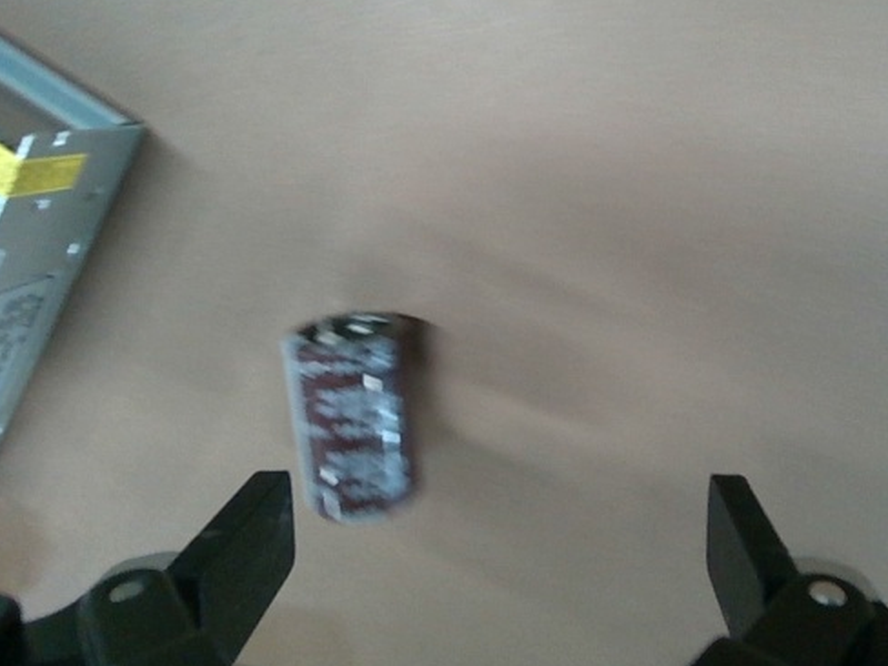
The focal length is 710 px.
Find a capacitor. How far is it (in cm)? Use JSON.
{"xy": [353, 415], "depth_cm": 16.9}
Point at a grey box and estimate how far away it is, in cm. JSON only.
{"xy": [11, 275], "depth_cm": 17.1}
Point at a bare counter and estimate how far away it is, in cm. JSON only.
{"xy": [721, 73], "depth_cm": 17.0}
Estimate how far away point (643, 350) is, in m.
0.187
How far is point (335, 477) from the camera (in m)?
0.172
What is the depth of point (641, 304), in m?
0.184
